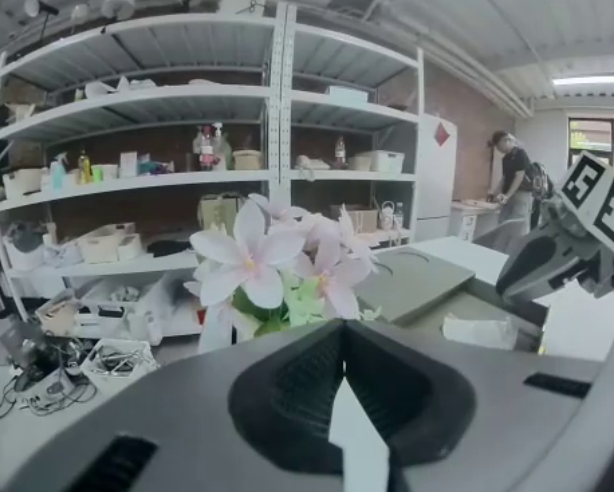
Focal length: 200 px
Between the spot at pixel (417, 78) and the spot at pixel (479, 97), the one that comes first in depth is the spot at pixel (417, 78).
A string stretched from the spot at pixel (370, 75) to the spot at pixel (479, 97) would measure 2.3 metres.
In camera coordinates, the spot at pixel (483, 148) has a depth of 2.2 metres.
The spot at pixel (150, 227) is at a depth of 1.4 metres.
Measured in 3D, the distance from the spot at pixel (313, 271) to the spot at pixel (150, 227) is 1.8 metres.
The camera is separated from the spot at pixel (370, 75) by 1.3 metres.
